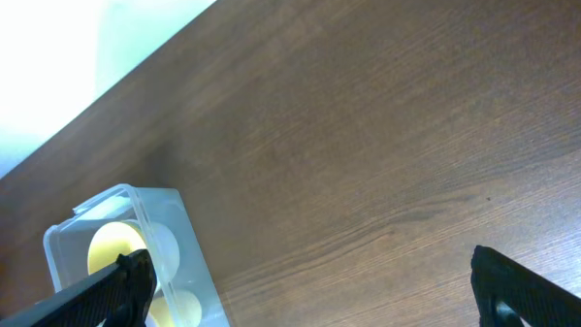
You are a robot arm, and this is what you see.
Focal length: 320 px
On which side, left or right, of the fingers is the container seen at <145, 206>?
left
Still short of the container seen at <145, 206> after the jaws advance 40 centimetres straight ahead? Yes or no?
no
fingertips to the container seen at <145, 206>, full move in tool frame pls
20.9 centimetres left, 16.3 centimetres down and 26.7 centimetres forward
